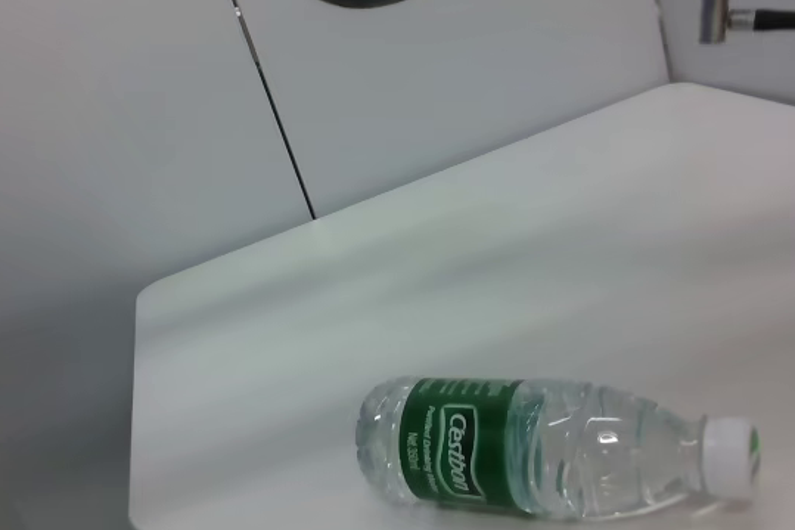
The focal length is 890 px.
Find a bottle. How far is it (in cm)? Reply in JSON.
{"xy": [540, 448], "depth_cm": 39.1}
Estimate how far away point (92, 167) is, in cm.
85.4
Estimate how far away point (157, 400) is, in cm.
65.2
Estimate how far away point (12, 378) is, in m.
0.907
